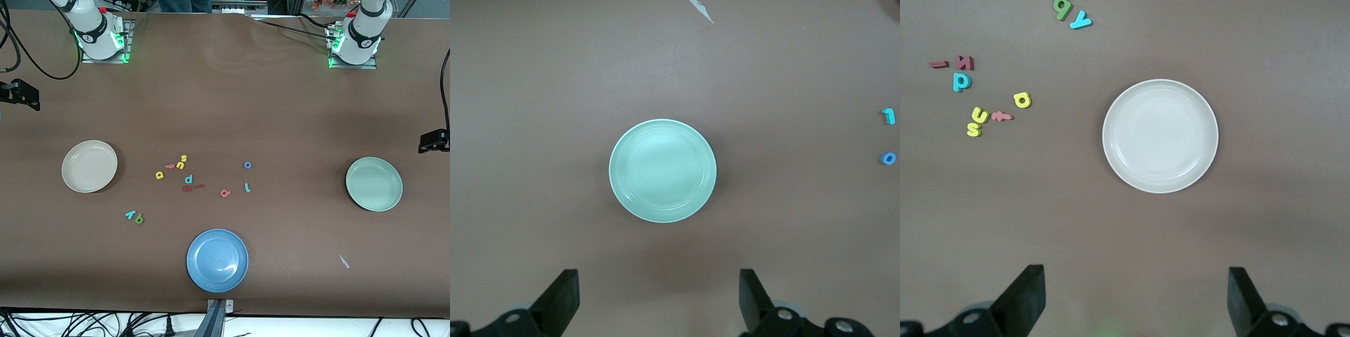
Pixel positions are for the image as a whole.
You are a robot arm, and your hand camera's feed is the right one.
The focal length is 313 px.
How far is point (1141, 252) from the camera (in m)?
0.616
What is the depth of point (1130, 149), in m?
0.558
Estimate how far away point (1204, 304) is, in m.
0.645
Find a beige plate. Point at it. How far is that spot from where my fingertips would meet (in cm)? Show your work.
Where the fingertips would meet: at (1139, 273), depth ≈ 16.4 cm
Beige plate: at (1160, 136), depth ≈ 55.3 cm
Ahead = object depth - fingertip depth = 55.3 - 16.4 = 38.9 cm
Right of the fingertips ≈ 1.2 cm
Down from the fingertips ≈ -10.3 cm
Straight-line distance = sqrt(ahead^2 + right^2 + down^2) = sqrt(38.9^2 + 1.2^2 + (-10.3)^2) = 40.3 cm
